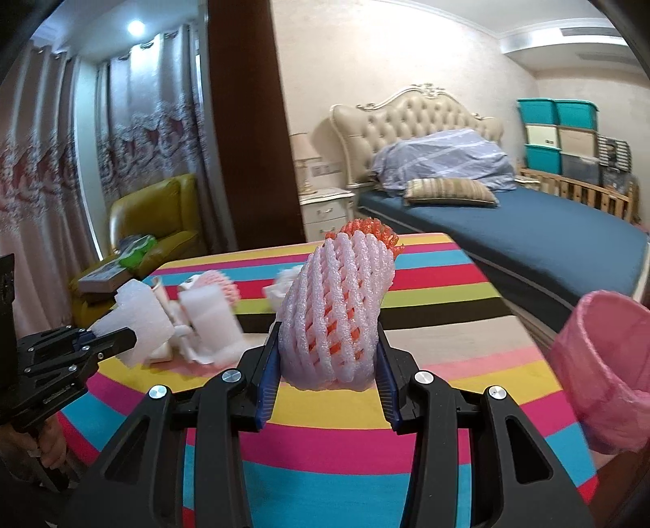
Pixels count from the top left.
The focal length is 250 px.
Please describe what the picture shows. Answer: A black gripper holds a bundle of pale pink and red foam netting above a table with colourful stripes, in a bedroom containing a blue-covered bed, a yellow-green armchair and stacked storage boxes.
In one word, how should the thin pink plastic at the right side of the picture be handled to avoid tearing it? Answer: Gently
Depth check: is the striped table at 447,358 in front of point 198,269 from the camera's point of view? Answer: yep
How much extra distance from the camera does point 515,135 have compared with point 334,381? Answer: 214.4 cm
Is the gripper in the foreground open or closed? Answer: Closed around an object.
How far do you reckon the striped table at 447,358 is from point 329,342? Answer: 20.2 cm
How much more depth does point 384,130 have than point 329,342? Answer: 181.4 cm
